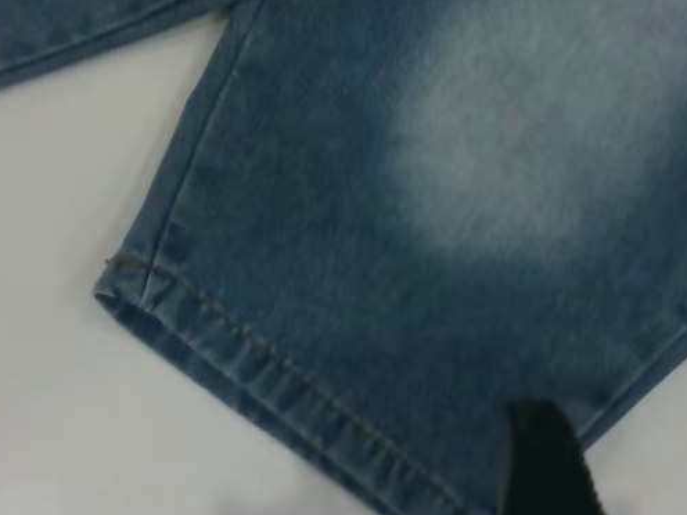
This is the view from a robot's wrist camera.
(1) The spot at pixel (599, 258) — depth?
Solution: 323 mm.
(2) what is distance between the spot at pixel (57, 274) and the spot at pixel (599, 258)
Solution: 205 mm.
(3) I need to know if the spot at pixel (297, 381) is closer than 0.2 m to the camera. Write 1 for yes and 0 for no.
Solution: 0
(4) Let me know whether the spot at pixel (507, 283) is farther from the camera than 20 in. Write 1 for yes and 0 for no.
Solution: 0
